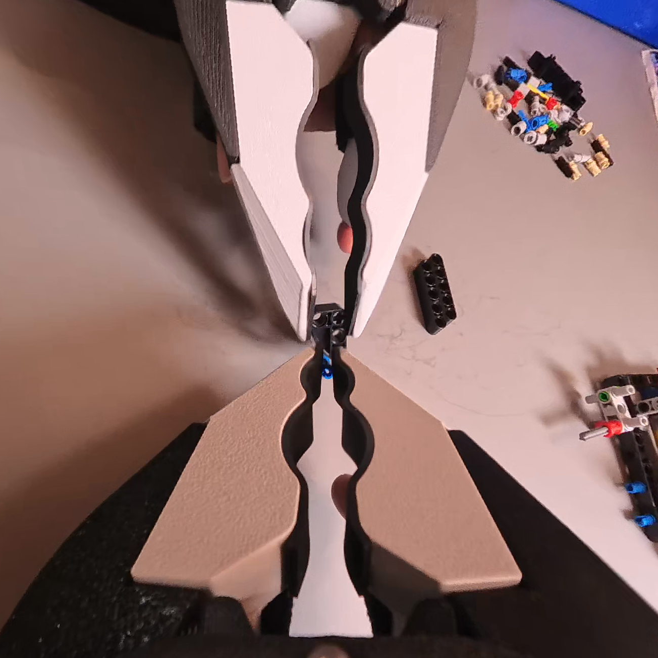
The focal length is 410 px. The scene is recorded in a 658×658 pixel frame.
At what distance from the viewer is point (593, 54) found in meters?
0.398

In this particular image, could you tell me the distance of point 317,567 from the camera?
0.144 meters

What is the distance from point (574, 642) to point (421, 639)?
0.073 ft

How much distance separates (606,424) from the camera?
0.648 ft

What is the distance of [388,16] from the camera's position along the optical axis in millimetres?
145

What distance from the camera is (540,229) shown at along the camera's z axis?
27.3cm

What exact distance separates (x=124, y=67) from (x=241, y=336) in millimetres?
153

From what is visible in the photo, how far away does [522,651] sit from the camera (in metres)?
0.049

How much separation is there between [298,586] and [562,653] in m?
0.104

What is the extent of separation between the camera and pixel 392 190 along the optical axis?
151 millimetres

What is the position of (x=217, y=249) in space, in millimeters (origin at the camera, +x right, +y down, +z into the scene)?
(-51, -34, 194)

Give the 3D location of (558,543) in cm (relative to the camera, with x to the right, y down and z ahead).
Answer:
(3.9, 3.7, 6.4)

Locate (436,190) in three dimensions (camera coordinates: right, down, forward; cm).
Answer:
(6.5, -7.9, 25.8)

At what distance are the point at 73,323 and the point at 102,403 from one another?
3.5cm

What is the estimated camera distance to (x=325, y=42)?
158 millimetres

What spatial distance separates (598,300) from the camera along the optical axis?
262mm

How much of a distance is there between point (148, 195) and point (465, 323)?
0.167 metres
